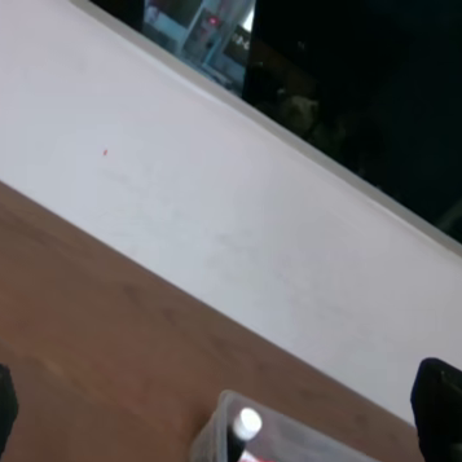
lateral correction for the round white cap	right
end effector approach distance the round white cap	0.275 meters
Tool tip up/down in camera frame to the round white cap	down
